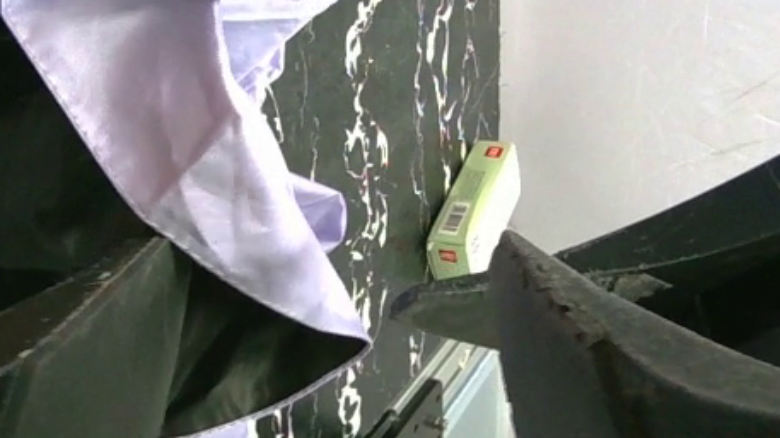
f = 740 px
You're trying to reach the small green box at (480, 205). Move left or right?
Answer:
right
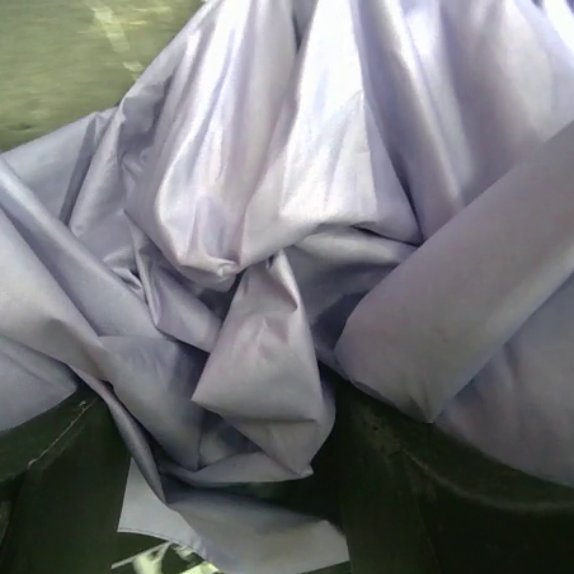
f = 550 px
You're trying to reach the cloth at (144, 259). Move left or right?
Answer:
left
